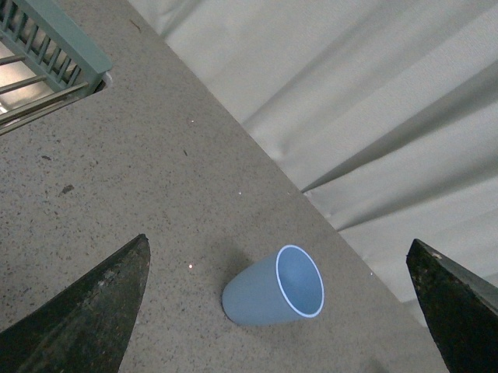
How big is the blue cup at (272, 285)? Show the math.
Physical size ~ 11.9 cm
Endpoints: (221, 294), (321, 277)
Size in pixels = sqrt((321 - 221)**2 + (294 - 277)**2) = 101 px
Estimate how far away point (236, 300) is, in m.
0.35
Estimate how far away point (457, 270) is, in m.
0.08
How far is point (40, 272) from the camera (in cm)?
25.7
